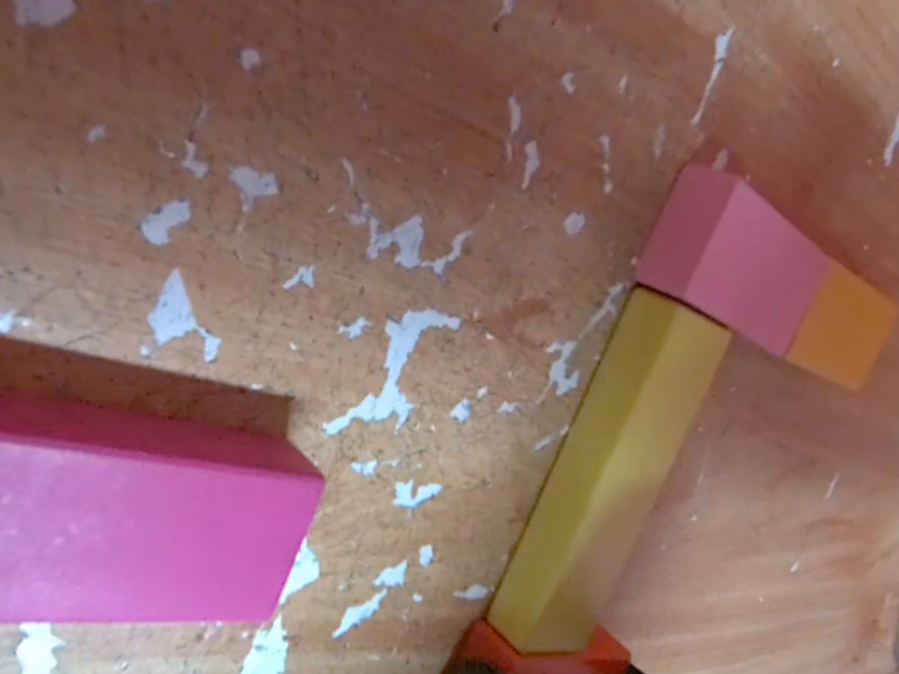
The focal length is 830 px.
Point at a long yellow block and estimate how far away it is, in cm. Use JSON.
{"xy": [644, 399], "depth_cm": 19.8}
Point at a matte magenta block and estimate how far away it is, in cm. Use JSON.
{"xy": [726, 254], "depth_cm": 19.4}
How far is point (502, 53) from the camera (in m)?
0.155
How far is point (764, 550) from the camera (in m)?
0.307
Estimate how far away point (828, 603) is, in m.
0.368
